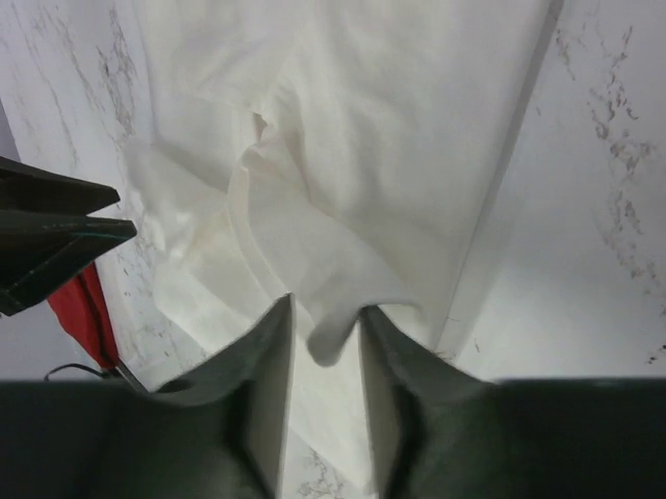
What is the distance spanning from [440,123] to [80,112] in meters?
0.384

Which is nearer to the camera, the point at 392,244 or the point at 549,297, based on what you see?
the point at 549,297

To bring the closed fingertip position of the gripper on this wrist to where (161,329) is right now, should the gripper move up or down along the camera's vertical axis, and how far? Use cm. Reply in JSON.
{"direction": "down", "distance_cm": 6.5}

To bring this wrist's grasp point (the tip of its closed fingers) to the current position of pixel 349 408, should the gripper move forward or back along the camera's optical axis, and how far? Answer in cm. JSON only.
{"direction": "forward", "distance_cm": 7.2}

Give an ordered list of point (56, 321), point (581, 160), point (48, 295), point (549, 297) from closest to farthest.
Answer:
point (581, 160) → point (549, 297) → point (48, 295) → point (56, 321)

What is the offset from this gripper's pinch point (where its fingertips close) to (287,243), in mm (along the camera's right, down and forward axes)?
(-17, -24, 26)

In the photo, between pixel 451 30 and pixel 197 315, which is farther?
pixel 197 315

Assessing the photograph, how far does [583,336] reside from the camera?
0.141 meters

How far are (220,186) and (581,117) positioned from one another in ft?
0.651

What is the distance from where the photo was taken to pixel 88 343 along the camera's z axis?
603mm

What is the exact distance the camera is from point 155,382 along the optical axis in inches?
3.00

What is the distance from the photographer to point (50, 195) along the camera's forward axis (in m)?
0.265

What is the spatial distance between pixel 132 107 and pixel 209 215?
129 millimetres

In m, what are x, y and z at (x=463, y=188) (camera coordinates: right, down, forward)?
(0.050, -0.023, 0.153)

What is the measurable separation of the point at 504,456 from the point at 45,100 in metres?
0.565

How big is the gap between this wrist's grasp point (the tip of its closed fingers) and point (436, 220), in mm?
57

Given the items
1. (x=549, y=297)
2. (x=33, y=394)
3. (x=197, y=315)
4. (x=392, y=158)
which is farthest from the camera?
(x=197, y=315)

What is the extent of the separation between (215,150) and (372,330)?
169 millimetres

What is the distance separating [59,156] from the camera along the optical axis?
49.0cm

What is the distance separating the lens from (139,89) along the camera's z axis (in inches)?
11.68

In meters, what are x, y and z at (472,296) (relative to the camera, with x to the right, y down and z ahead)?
(0.058, 0.019, 0.166)

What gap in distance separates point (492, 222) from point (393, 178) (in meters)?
0.044

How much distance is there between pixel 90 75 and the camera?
0.348 m

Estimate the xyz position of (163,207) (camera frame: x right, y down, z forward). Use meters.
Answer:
(-0.118, -0.031, 0.287)

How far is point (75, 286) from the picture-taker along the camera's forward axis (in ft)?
1.813

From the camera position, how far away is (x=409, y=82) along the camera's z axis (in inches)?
6.02

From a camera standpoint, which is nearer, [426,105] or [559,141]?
[559,141]
